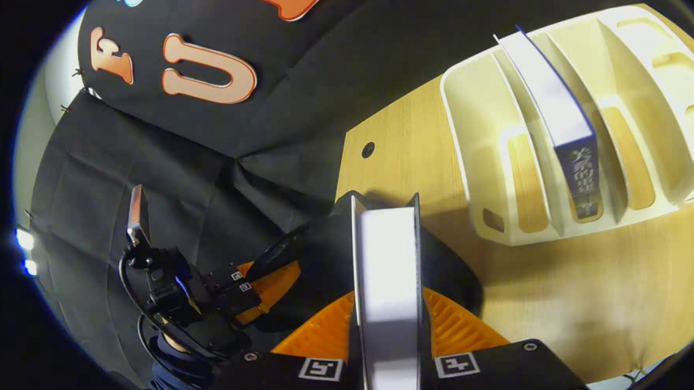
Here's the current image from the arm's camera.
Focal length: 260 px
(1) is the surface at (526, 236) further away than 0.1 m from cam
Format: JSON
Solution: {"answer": true}
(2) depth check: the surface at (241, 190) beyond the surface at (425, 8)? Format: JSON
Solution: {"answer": true}
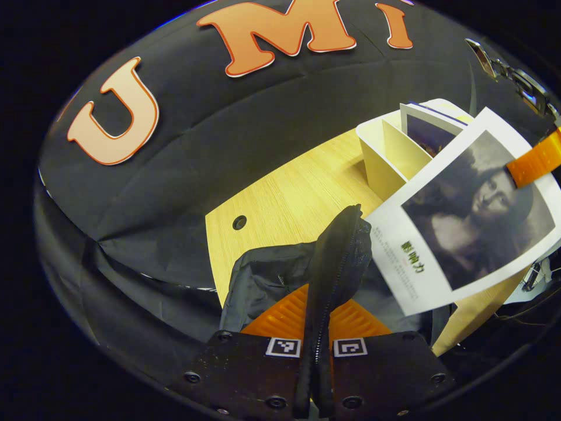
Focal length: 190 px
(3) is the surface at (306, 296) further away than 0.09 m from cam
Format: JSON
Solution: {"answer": true}
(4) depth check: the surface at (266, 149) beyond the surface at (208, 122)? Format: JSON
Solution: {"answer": true}
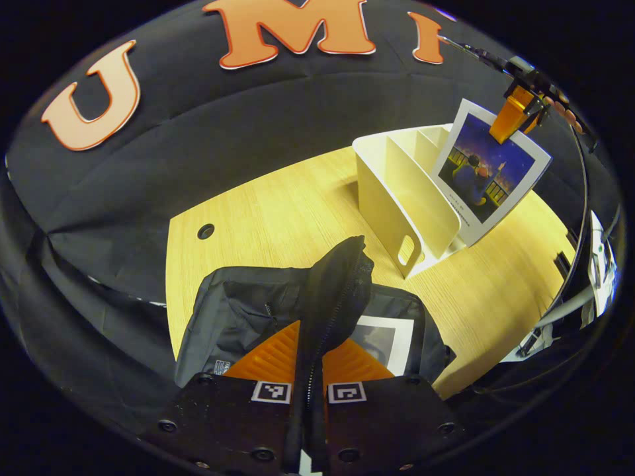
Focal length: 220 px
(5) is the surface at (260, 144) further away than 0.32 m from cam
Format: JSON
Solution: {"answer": true}
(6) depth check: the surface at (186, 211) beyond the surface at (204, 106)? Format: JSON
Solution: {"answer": true}
